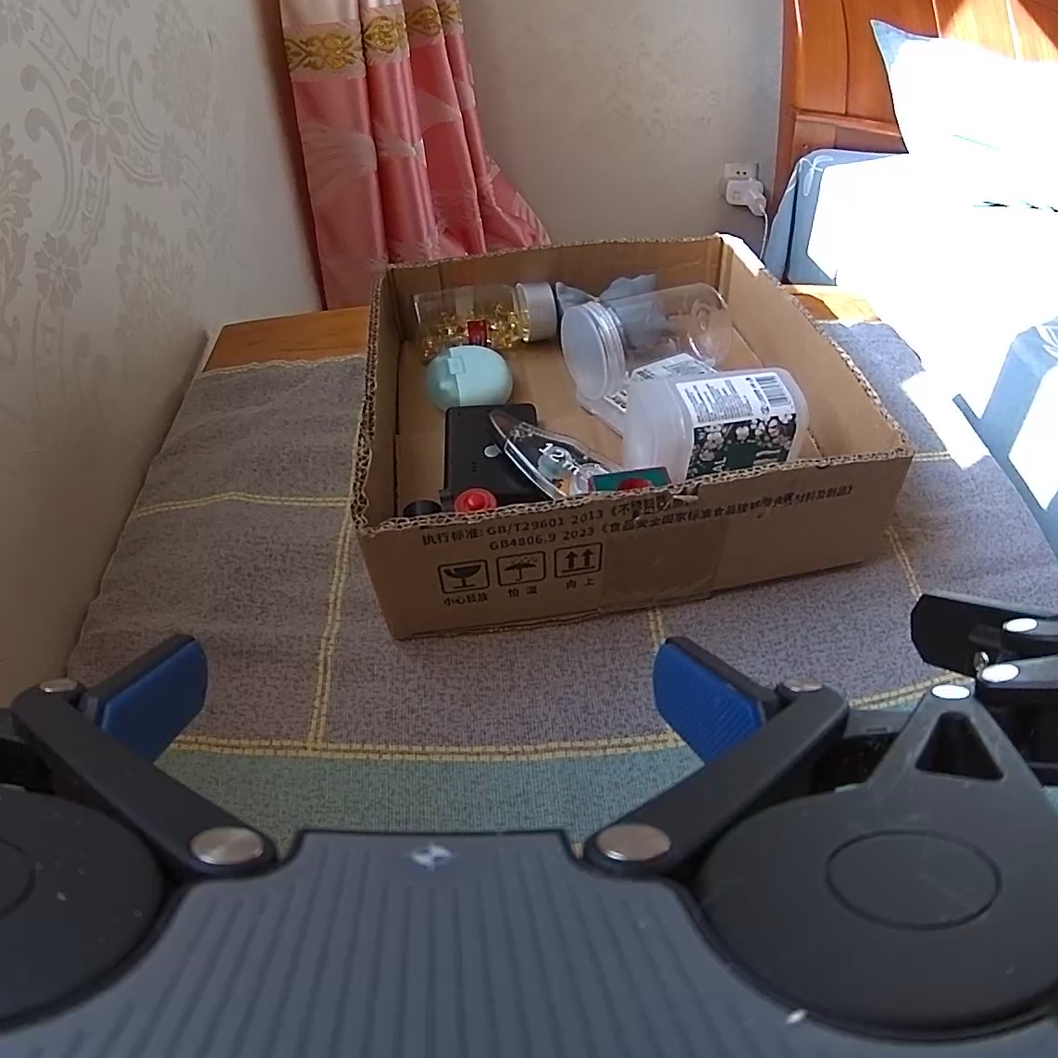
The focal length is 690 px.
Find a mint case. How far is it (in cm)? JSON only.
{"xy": [468, 381], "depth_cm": 39.6}
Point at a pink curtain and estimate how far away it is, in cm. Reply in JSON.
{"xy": [383, 90], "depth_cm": 78.6}
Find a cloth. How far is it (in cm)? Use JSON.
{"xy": [272, 562], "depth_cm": 35.4}
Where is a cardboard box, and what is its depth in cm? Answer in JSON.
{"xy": [624, 543], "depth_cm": 27.5}
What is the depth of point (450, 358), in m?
0.411
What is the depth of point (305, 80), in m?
0.767
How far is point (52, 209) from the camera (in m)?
0.327
